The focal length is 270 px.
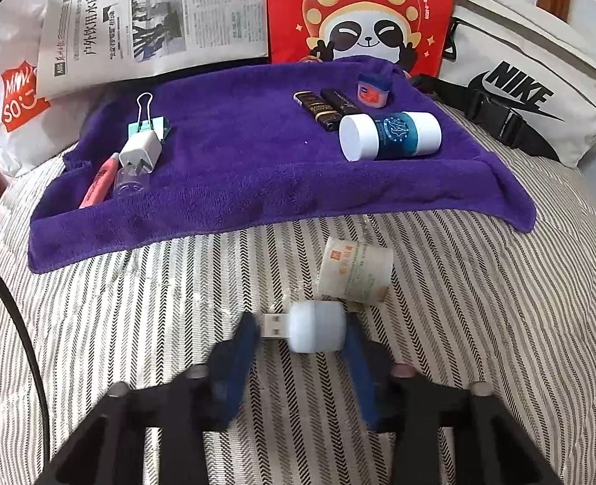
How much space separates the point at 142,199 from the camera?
12.8cm

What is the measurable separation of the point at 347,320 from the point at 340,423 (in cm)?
4.6

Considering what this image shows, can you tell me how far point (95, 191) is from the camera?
165mm

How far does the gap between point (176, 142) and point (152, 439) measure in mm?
225

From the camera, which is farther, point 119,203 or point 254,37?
point 254,37

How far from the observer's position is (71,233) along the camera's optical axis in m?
0.126

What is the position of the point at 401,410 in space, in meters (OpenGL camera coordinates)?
(0.028, -0.046, -0.060)

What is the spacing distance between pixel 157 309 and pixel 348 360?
10.2 cm

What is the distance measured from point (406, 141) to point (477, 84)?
0.230 metres

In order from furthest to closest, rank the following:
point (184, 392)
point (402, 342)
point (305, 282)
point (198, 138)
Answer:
point (198, 138) > point (305, 282) > point (402, 342) > point (184, 392)

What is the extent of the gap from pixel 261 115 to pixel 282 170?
0.457 ft

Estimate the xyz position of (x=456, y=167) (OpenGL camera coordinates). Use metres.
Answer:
(0.097, 0.047, -0.143)

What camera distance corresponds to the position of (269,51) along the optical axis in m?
0.263

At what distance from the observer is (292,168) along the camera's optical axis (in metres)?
0.133

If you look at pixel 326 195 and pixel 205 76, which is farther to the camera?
pixel 205 76

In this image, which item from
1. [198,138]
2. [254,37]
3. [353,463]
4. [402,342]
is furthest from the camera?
[254,37]

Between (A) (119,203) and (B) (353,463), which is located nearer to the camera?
(B) (353,463)

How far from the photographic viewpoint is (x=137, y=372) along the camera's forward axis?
10.8 cm

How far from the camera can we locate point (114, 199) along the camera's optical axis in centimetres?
12.8

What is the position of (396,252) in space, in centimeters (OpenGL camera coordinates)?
(5.7, -0.5, -14.9)

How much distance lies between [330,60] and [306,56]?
28 millimetres

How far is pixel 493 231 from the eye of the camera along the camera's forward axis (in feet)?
0.518

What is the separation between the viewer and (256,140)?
0.212 metres
